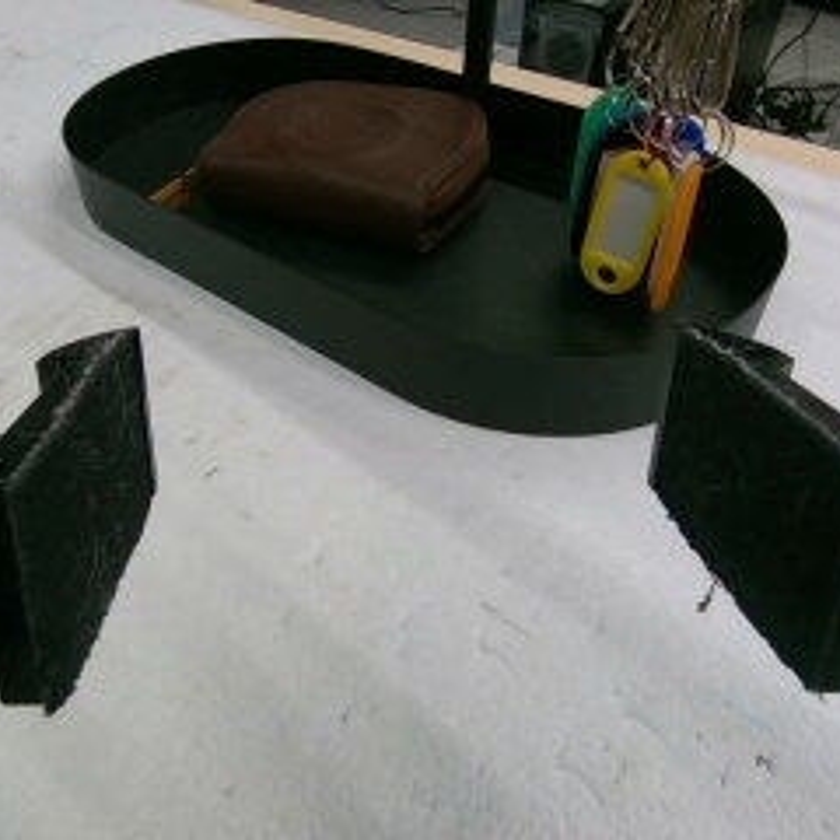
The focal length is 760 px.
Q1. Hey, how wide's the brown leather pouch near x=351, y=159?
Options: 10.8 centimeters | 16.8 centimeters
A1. 10.8 centimeters

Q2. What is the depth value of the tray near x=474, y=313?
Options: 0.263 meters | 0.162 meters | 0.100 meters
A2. 0.263 meters

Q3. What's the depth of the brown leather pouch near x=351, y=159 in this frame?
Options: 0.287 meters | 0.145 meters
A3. 0.287 meters

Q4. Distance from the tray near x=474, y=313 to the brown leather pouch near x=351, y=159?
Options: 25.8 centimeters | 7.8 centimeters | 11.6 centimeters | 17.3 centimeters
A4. 7.8 centimeters

